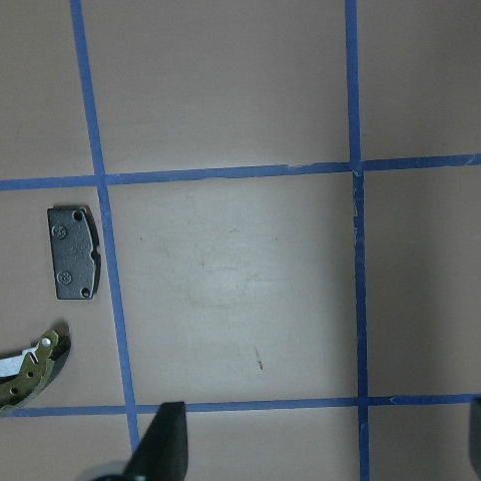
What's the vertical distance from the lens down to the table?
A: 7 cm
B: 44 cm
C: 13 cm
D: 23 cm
B: 44 cm
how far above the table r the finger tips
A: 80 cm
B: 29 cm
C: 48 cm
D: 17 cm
B: 29 cm
